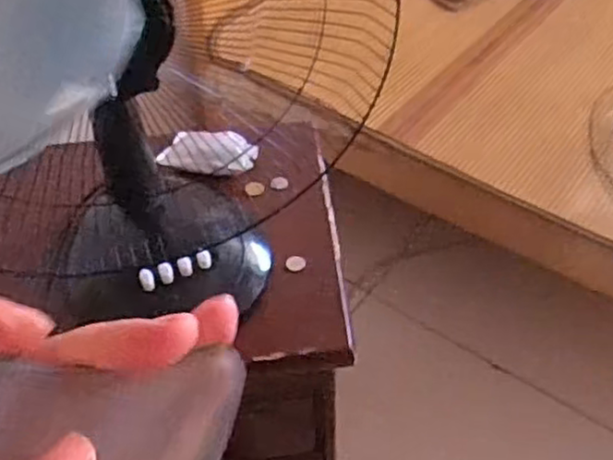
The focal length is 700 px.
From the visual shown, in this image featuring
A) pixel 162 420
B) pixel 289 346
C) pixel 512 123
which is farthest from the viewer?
pixel 512 123

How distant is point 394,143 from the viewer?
955 millimetres

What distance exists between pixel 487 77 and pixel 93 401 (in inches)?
38.23

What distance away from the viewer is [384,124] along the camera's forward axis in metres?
0.985

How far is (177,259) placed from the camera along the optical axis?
635 mm

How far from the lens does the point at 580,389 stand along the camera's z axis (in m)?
1.215

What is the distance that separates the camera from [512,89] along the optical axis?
1.046 meters

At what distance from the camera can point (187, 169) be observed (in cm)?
77.3

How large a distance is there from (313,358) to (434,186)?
44.6 centimetres

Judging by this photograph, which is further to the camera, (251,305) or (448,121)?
(448,121)

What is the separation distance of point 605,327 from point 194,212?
0.789 m

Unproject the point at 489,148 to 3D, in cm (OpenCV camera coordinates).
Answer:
(25.6, -11.4, 96.7)

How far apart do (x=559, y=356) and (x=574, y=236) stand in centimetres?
41.2

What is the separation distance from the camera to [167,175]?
0.767 meters

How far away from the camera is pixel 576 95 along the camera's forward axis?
3.301 ft

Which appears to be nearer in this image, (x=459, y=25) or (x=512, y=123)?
(x=512, y=123)

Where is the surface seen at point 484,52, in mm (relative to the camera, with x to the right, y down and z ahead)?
(286, -286, 1114)

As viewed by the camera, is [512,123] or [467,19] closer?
[512,123]

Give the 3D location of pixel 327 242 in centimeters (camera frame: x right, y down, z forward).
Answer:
(2.2, 1.3, 72.1)

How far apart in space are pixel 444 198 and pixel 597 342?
437 millimetres

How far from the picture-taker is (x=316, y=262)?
698mm

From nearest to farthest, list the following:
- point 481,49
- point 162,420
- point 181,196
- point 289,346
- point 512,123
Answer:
point 162,420, point 289,346, point 181,196, point 512,123, point 481,49

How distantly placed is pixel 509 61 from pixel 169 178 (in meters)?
0.606
